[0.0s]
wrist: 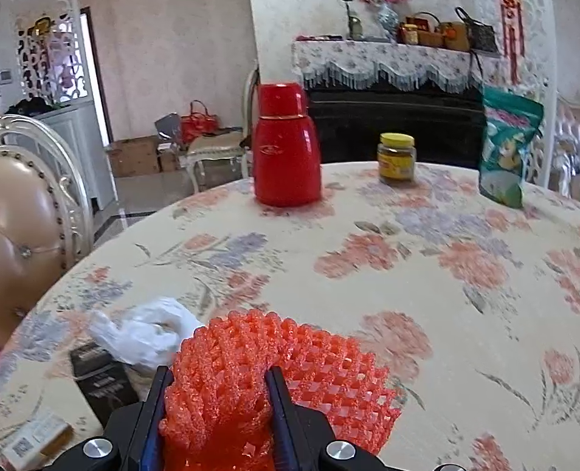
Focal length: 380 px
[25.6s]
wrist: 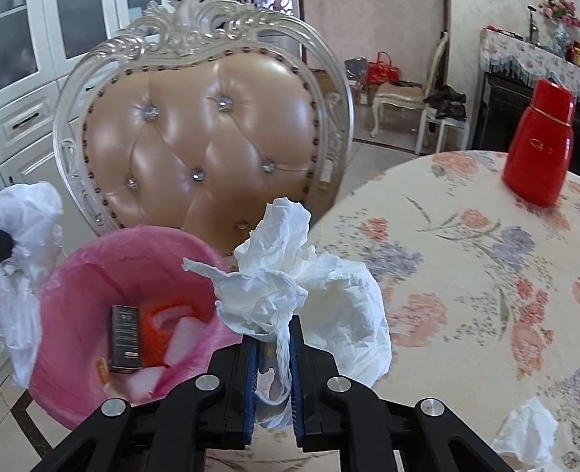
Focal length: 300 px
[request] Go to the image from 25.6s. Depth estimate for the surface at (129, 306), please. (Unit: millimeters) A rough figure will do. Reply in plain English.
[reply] About 376 millimeters from the camera.
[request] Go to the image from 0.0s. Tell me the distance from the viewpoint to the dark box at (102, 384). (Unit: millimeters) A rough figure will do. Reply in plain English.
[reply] The camera is 228 millimeters from the dark box at (102, 384).
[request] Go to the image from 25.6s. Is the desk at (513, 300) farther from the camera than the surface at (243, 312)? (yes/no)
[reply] Yes
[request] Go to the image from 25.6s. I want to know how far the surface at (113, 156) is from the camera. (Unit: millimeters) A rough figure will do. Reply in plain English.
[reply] Depth: 446 millimeters.
